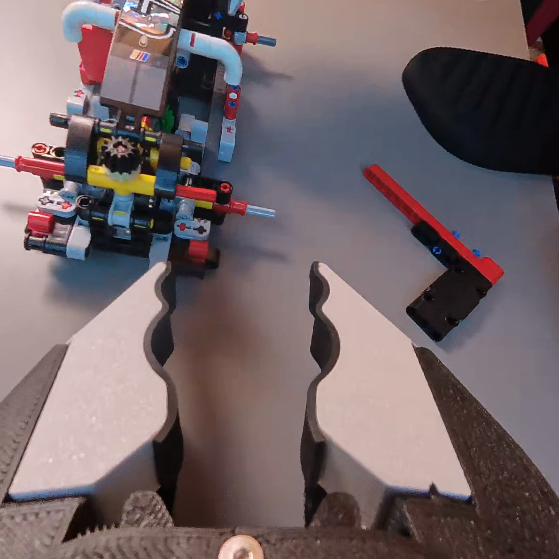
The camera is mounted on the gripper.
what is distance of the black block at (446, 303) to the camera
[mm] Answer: 211 millimetres
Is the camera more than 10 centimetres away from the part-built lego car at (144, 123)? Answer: yes
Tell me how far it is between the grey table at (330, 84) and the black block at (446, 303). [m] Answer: 0.190 metres
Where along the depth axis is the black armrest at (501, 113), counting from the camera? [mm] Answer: 311 millimetres
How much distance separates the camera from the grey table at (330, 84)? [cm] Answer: 30.1 centimetres
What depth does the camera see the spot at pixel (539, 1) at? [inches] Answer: 34.2 inches
